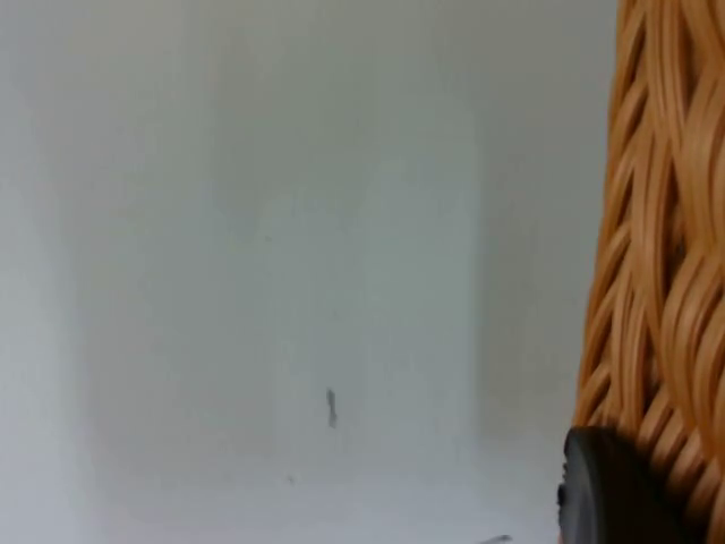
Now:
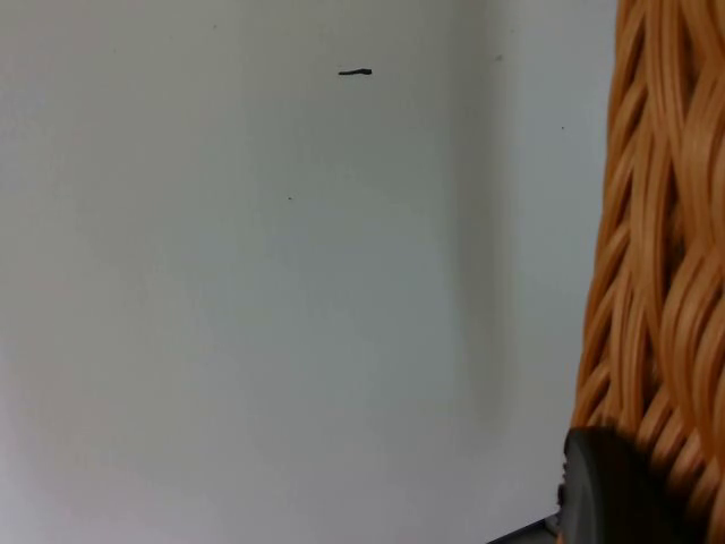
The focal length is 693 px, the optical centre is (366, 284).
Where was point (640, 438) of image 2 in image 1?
on the gripper
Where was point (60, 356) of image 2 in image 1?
out of view
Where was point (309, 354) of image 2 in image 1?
out of view
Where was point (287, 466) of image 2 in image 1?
out of view
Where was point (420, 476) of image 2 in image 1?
out of view
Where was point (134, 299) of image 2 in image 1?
out of view
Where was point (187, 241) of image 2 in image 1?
out of view
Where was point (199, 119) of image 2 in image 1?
out of view
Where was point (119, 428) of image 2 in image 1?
out of view
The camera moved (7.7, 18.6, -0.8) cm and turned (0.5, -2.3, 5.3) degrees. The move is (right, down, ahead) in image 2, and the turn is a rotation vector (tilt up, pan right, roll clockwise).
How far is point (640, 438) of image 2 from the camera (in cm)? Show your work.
Match in image 1: it moves with the camera, so can't triangulate
Depth ≈ 11.2 cm
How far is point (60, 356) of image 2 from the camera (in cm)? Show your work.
Match in image 1: out of view, so can't triangulate
Depth ≈ 25.9 cm
